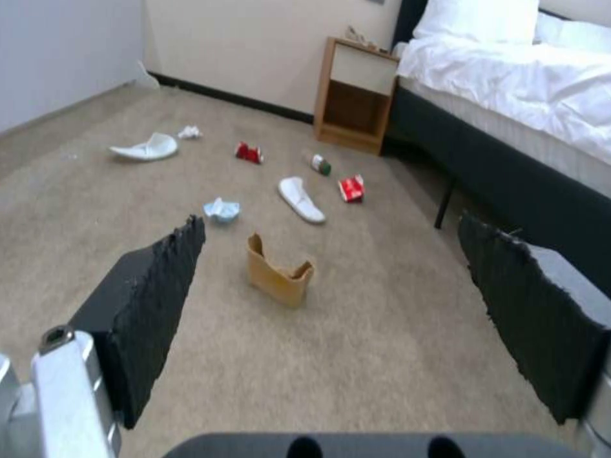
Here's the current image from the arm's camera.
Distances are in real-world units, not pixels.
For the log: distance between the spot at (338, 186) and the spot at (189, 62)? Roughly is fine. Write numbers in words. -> One hundred twenty-six centimetres.
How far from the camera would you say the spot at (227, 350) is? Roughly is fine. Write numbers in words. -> Sixty centimetres.
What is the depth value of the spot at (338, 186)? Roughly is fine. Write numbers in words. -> One hundred thirty-eight centimetres.
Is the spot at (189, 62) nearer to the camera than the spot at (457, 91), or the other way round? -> The spot at (457, 91).
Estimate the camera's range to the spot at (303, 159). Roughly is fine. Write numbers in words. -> One hundred fifty-five centimetres.
